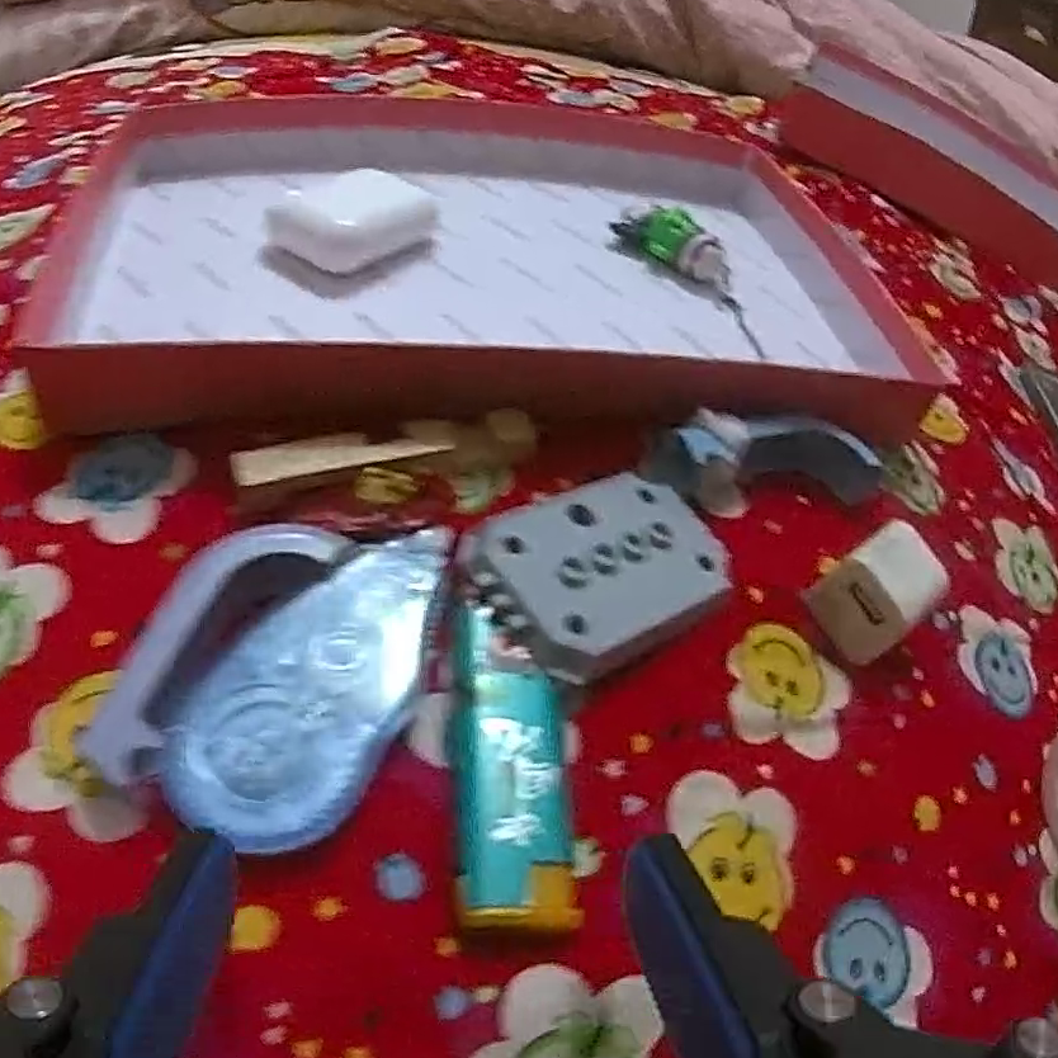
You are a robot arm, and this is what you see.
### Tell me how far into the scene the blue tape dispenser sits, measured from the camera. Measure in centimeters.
15.3

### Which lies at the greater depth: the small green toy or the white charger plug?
small green toy

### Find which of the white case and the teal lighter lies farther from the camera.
white case

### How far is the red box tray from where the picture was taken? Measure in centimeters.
19.1

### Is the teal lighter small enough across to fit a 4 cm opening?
Yes.

